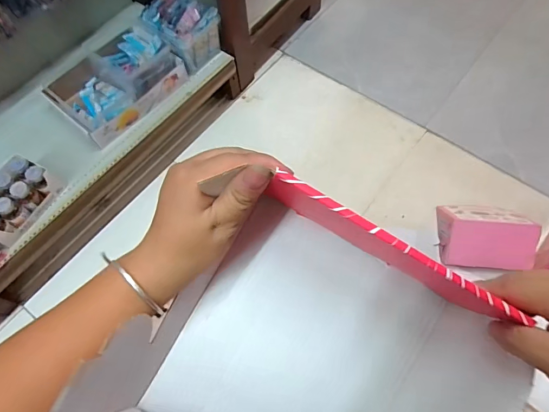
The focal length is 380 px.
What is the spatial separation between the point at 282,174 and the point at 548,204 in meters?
1.225

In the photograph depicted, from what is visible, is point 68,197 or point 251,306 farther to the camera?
point 68,197

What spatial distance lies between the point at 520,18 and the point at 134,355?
6.168 feet

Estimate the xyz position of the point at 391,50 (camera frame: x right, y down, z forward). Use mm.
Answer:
(443, -583, 1474)

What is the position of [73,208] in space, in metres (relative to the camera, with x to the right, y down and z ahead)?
(-0.531, 0.010, 1.019)

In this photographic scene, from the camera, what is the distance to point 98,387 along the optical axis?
224 millimetres

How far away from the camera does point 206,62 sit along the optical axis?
3.915 ft

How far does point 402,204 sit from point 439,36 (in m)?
0.783

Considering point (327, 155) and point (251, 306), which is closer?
point (251, 306)

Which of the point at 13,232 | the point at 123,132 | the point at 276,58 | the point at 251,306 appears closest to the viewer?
the point at 251,306

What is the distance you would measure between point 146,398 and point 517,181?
1267mm

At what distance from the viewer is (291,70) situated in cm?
141.5

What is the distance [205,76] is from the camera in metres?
1.186

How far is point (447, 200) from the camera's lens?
1178 millimetres

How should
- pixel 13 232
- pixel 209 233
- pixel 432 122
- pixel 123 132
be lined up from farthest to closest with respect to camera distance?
pixel 432 122
pixel 123 132
pixel 13 232
pixel 209 233

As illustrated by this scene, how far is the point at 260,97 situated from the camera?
1.383 metres

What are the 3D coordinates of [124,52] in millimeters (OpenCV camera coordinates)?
(-433, -439, 1141)

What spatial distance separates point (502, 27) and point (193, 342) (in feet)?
5.713

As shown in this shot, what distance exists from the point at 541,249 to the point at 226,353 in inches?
44.06

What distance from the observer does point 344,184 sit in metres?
1.096

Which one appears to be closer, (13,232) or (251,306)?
(251,306)

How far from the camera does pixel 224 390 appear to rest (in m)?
0.295

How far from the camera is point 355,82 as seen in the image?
134.9 cm
